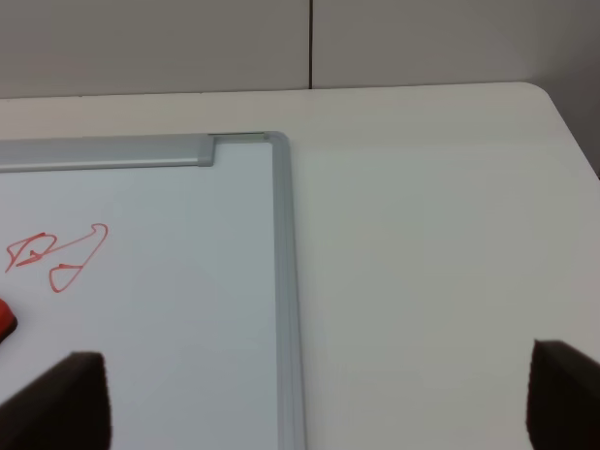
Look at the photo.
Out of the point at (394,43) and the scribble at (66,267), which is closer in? Looks like the scribble at (66,267).
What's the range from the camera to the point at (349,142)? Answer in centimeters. The point at (349,142) sits about 60.5 centimeters away.
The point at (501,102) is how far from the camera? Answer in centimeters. Somewhere near 65.0 centimeters.
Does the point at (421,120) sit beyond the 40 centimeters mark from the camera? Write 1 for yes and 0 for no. 1
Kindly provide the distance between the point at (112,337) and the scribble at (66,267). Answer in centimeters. approx 8.6 centimeters
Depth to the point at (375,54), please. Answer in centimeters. Somewhere near 67.5 centimeters.
